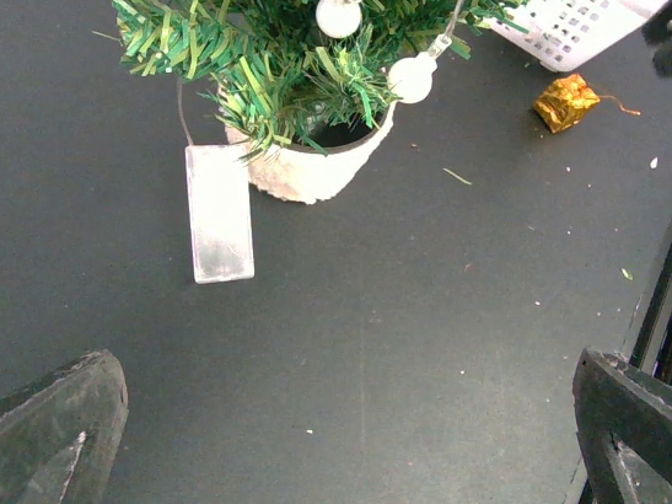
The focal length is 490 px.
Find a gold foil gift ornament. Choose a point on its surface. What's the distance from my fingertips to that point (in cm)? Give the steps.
Where the fingertips would meet: at (352, 379), depth ≈ 9.6 cm
Gold foil gift ornament: at (566, 98), depth ≈ 39.4 cm
Ahead = object depth − fingertip depth = 39.4 − 9.6 = 29.8 cm
Right of the fingertips ≈ 17.8 cm
Down from the fingertips ≈ -12.6 cm
Straight-line distance = √(ahead² + right² + down²) = √(29.8² + 17.8² + (-12.6)²) = 36.9 cm
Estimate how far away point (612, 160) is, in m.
0.415
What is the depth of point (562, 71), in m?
0.453
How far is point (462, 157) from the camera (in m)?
0.375
